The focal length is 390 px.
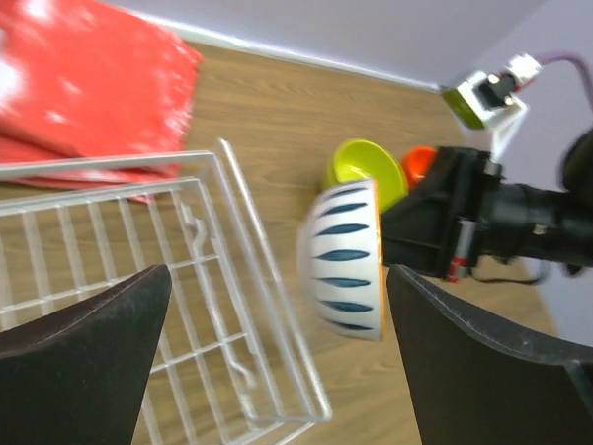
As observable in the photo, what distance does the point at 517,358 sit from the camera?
0.06 metres

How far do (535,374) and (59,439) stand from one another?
9.3cm

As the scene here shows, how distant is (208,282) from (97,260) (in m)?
0.12

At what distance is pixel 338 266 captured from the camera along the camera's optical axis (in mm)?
226

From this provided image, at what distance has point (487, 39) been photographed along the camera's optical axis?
2.726ft

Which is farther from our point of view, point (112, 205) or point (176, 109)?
point (176, 109)

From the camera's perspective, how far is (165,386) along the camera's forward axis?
0.37m

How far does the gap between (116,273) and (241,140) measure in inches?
9.92

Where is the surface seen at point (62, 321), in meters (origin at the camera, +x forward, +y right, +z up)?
(0.091, -0.056, -0.024)

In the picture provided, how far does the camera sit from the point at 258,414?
39.9 cm

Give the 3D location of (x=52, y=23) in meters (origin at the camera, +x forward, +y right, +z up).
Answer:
(0.427, -0.271, 0.222)

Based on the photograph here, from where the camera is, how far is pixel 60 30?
0.43 m

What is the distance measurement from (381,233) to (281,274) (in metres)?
0.20

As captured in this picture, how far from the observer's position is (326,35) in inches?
27.39

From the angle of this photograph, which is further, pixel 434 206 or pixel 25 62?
pixel 25 62

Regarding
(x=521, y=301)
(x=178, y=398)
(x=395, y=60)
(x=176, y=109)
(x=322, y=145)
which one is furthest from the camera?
(x=395, y=60)

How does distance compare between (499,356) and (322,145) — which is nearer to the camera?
(499,356)

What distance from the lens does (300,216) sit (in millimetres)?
541

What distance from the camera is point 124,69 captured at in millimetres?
453

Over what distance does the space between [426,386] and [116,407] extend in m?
0.09

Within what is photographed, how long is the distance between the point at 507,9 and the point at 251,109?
0.57 m

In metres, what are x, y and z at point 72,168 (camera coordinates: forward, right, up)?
(0.309, -0.181, 0.043)

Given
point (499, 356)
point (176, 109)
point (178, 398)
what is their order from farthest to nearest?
point (176, 109), point (178, 398), point (499, 356)
